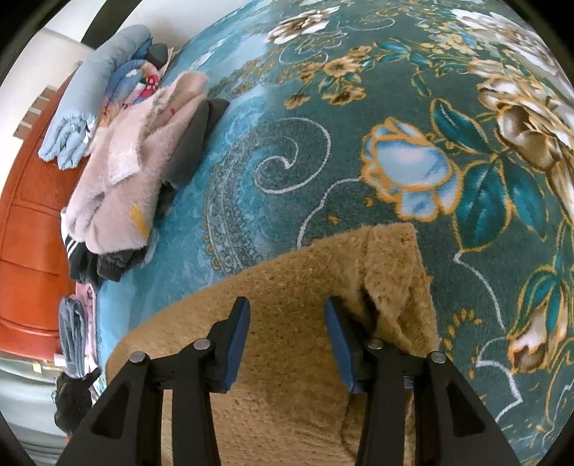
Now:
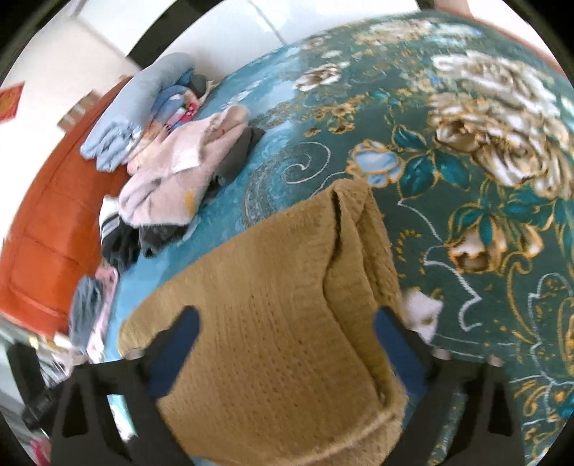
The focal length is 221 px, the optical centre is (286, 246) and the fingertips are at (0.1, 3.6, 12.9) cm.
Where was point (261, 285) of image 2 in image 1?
[246, 396]
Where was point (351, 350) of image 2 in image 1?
out of view
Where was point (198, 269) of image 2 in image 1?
[161, 332]
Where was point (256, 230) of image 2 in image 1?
[224, 294]
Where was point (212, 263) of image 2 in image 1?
[175, 332]
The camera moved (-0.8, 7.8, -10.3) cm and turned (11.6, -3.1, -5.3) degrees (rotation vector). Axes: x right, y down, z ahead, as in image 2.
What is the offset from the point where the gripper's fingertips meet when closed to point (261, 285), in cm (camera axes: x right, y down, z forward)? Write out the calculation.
Match in image 1: (246, 396)
Lens distortion: too large to triangulate
Depth by eye ~ 20.1 cm
Right of the camera = (x - centre x) * depth / focal length = (261 - 286) * 20.1 / 221 = -2.3 cm
Down from the camera = (y - centre y) * depth / focal length = (285 - 246) * 20.1 / 221 = 3.5 cm
Offset = (right, down, depth) - fingertips = (-2.3, 3.5, 20.1) - (0.1, 3.6, 12.9) = (-2.4, -0.1, 7.2) cm
Between the fingers? no
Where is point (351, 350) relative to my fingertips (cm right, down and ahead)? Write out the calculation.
Match in image 1: out of view, so can't triangulate
Depth by eye ~ 13.5 cm
Right of the camera ~ 4.5 cm
Down from the camera ~ 7.2 cm
Offset = (right, down, depth) - fingertips = (4.5, 7.2, 13.5) - (0.1, 3.6, 12.9) = (4.4, 3.6, 0.6) cm
Between the fingers? no
